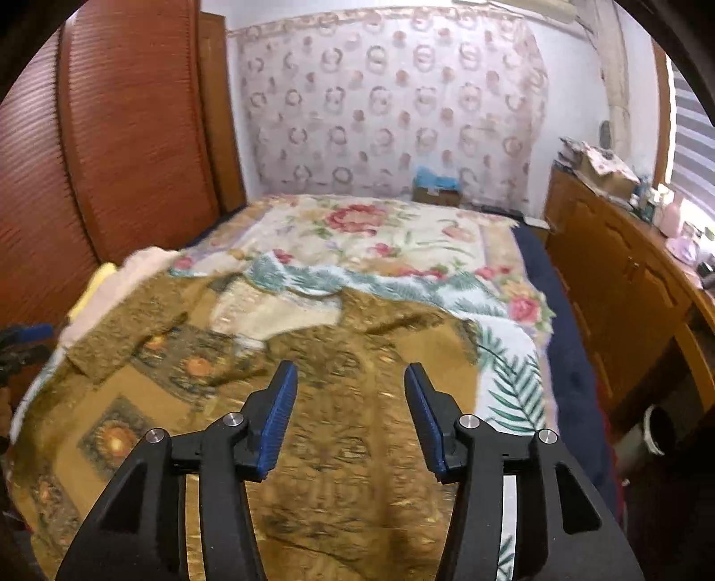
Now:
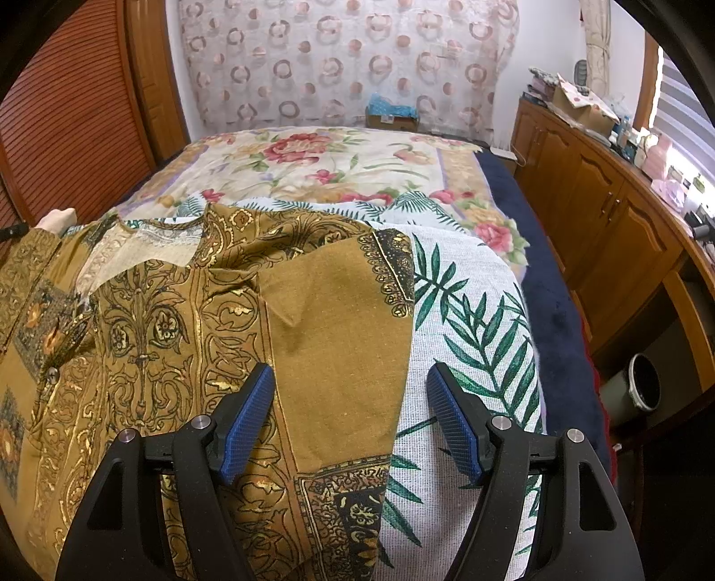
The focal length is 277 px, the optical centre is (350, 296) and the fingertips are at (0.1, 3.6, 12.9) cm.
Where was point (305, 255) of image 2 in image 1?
[422, 332]
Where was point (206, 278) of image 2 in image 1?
[364, 339]
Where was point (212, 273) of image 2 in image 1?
[370, 337]
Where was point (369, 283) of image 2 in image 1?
[458, 350]
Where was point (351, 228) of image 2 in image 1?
[445, 316]
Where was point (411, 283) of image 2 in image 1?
[478, 350]
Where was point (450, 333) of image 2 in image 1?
[497, 378]
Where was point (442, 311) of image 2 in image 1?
[493, 365]
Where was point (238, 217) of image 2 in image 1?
[368, 301]
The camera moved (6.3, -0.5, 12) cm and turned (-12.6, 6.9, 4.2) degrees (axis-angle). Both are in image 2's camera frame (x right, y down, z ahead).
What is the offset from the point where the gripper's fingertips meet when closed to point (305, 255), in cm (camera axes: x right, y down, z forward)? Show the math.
Same point in image 1: (422, 332)
Lens distortion: small
Corrected for the turn = (422, 332) rotated by (12.6, -6.9, -4.2) degrees = (387, 267)
Shift in x = 387 - 305 = 82 px
Pixels from centre = 387 - 350 = 37 px
Depth = (focal length × move right - pixels from centre × move ahead) / shift = (277 × 6.3 - 37 × 12) / 82 = (1745.1 - 444) / 82 = 1301.1 / 82 = 15.9 cm
Right of the camera = (x - centre x) × depth / focal length = (305 - 350) × 15.9 / 277 = -2.6 cm
Down from the camera = (y - centre y) × depth / focal length = (255 - 296) × 15.9 / 277 = -2.4 cm
Offset = (right, down, depth) - fingertips = (-2.6, -2.4, 15.9) - (0.1, 3.6, 12.9) = (-2.7, -6.0, 3.0) cm
Between the fingers? no
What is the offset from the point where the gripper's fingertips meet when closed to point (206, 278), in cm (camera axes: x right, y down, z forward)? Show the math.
Same point in image 1: (364, 339)
Lens distortion: too large to triangulate
Estimated depth ≈ 13.9 cm
Right of the camera ≈ -8.0 cm
Down from the camera ≈ -1.0 cm
Offset = (right, down, depth) - fingertips = (-8.0, -1.0, 13.9) - (0.1, 3.6, 12.9) = (-8.1, -4.6, 1.0) cm
Between the fingers? no
